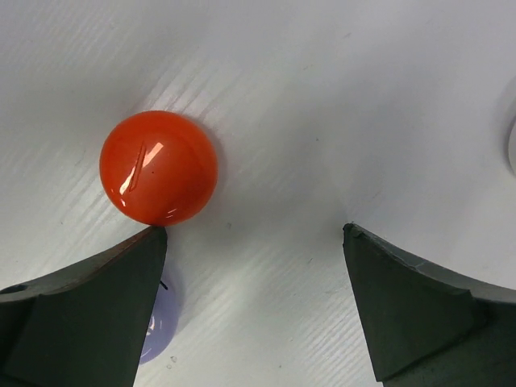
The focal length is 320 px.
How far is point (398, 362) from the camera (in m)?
0.092
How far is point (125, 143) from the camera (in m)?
0.128
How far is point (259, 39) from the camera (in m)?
0.135
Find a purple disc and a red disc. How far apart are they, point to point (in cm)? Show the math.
Purple disc: at (157, 326), depth ≈ 14.1 cm
Red disc: at (159, 167), depth ≈ 12.8 cm
Gap in the image plane ≈ 7.1 cm
Depth gap = 14.1 − 12.8 = 1.3 cm
Total distance = √(gap in the image plane² + depth gap²) = √(7.1² + 1.3²) = 7.2 cm
